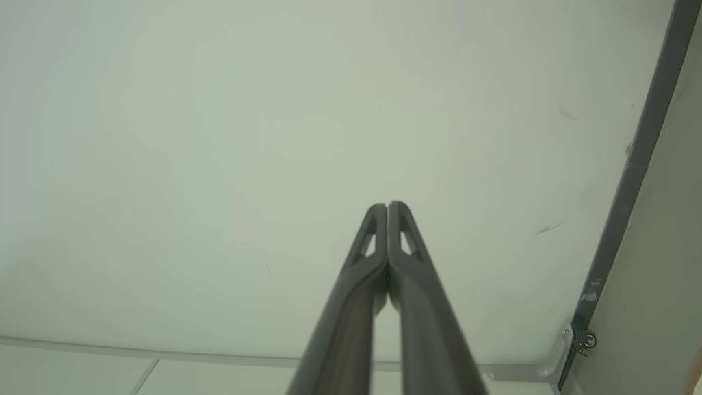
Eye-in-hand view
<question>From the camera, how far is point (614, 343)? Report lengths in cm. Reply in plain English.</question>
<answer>Looking through the camera, point (614, 343) is about 75.6 centimeters away.</answer>
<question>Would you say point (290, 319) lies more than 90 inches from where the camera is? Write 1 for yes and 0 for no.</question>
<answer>0</answer>
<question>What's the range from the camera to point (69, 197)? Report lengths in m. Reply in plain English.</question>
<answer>From the viewpoint of this photo, point (69, 197) is 0.900 meters away.</answer>
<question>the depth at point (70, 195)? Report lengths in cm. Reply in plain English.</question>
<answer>Seen from the camera, point (70, 195) lies at a depth of 89.8 centimeters.</answer>
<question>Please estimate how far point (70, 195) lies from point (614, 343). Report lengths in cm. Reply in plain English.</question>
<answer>A straight line from point (70, 195) to point (614, 343) would be 142.7 centimeters long.</answer>
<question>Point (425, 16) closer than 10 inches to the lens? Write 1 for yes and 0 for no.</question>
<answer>0</answer>
